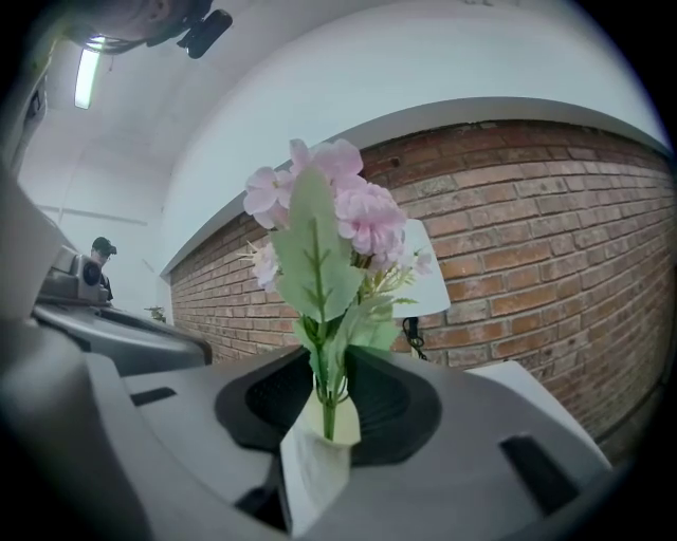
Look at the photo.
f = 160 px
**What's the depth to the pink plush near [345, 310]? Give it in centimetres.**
Can't see any pink plush.

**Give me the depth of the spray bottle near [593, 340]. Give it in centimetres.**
Not in this picture.

